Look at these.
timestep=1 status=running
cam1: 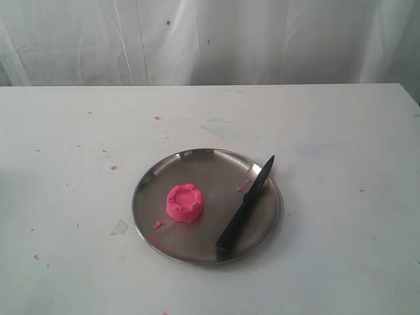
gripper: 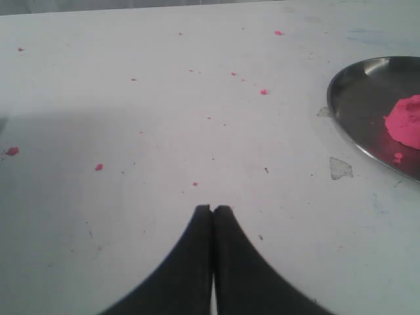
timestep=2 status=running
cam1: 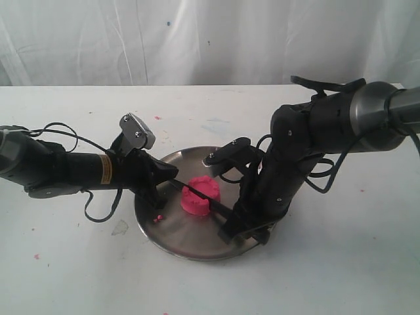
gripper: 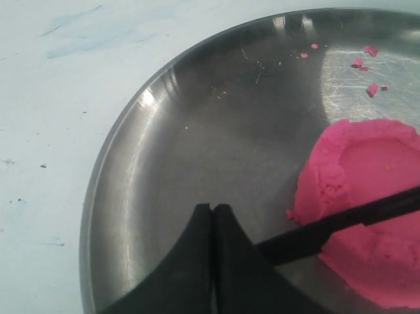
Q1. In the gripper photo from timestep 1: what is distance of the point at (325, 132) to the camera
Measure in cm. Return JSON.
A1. {"value_cm": 36.4}

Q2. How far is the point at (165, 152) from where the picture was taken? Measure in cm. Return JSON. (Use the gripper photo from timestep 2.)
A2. {"value_cm": 17.9}

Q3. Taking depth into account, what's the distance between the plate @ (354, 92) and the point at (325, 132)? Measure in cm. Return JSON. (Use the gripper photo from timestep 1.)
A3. {"value_cm": 10.2}

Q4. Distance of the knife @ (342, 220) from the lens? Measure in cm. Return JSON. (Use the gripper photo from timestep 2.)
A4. {"value_cm": 11.1}

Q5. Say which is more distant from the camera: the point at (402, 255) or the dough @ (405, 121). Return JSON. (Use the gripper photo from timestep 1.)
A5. {"value": "dough @ (405, 121)"}

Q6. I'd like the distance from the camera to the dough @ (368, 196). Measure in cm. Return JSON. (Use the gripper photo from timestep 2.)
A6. {"value_cm": 11.5}

